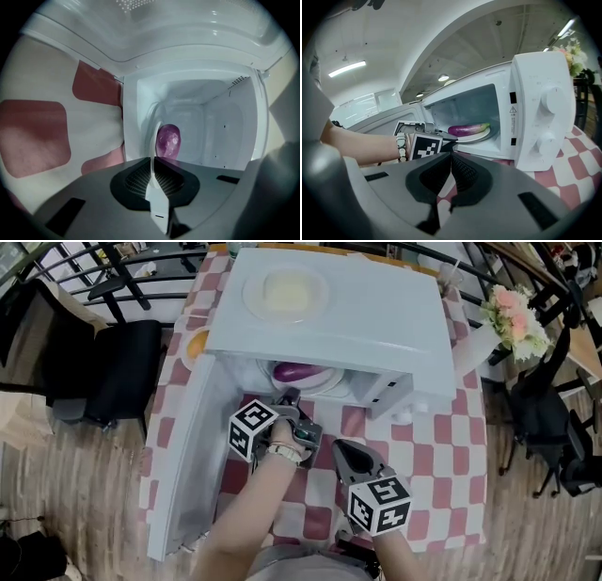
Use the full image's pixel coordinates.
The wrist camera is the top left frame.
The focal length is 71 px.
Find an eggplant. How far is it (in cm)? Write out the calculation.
Position in the image: (167, 141)
Edge pixels: (155, 139), (181, 142)
Size in pixels = √((181 - 155)² + (142 - 139)²) = 26 px
True size ≈ 4.4 cm
Distance = focal length × true size / size in pixels = 71 × 4.4 / 26 = 12.0 cm
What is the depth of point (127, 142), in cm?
10.9
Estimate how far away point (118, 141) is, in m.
0.120
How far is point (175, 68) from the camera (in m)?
0.075
